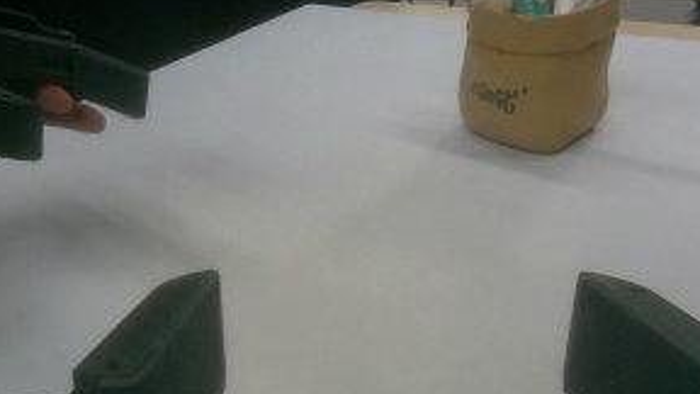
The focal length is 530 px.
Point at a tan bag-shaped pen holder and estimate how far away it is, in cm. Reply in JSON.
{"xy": [535, 66], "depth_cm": 27.1}
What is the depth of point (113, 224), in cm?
32.0
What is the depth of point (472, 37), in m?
0.29
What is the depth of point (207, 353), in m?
0.09
